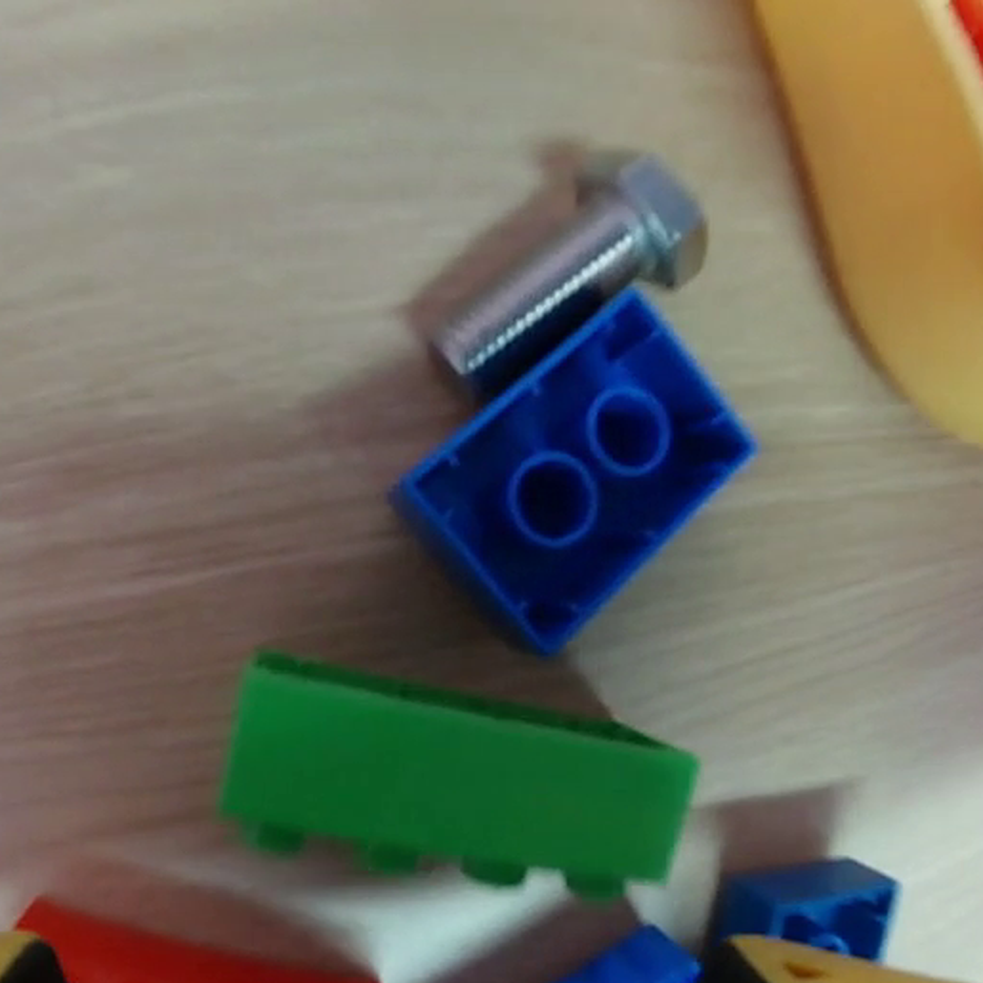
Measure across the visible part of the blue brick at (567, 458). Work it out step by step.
Real size ≈ 3.1 cm
Edge pixels: (509, 390), (649, 556)
Size in the image = sqrt((649 - 509)^2 + (556 - 390)^2) = 217 px
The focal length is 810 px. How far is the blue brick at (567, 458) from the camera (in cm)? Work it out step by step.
Distance from the camera = focal length * real size / size in the image = 810 * 3.1 / 217 = 11.6 cm
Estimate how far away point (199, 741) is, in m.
0.127
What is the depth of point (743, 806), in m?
0.137
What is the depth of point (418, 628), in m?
0.130
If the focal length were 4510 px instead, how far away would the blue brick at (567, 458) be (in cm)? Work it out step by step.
Distance from the camera = focal length * real size / size in the image = 4510 * 3.1 / 217 = 64.4 cm
